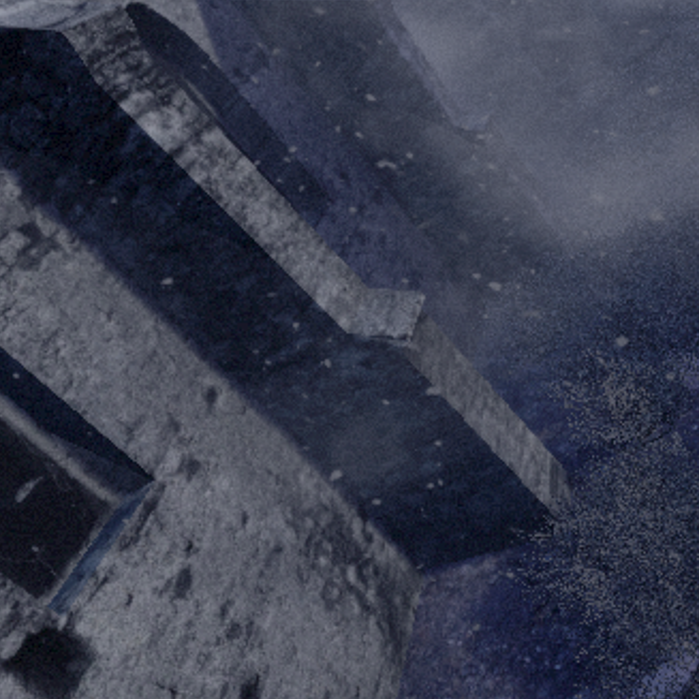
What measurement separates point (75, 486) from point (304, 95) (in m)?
5.62

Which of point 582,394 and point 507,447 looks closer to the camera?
point 507,447

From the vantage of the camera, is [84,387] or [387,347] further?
[387,347]

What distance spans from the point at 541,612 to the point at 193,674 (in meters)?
2.56

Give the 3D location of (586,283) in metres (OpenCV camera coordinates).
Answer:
(2.49, -0.68, 7.42)

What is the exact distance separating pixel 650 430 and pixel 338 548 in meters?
2.73

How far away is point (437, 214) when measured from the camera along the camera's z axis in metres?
8.87

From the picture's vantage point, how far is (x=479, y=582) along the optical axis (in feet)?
18.7

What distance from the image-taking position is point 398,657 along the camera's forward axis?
5.54 meters

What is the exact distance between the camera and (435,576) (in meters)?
6.12

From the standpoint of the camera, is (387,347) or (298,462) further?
(298,462)

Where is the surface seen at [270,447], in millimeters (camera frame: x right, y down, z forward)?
(-648, 800, 5445)

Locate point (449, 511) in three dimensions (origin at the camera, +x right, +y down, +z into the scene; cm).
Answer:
(82, 137, 571)

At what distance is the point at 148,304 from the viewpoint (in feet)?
16.8

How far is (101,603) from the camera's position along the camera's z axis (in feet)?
12.8

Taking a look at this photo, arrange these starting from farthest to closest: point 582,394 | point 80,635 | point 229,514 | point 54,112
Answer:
point 582,394 → point 229,514 → point 54,112 → point 80,635

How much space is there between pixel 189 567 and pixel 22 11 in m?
3.74

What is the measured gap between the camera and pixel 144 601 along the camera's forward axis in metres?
4.10

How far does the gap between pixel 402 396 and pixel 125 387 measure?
6.55ft

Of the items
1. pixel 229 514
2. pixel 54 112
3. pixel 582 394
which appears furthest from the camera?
pixel 582 394

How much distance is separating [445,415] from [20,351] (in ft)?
9.68

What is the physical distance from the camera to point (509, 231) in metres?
8.75

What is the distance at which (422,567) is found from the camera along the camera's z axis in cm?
624
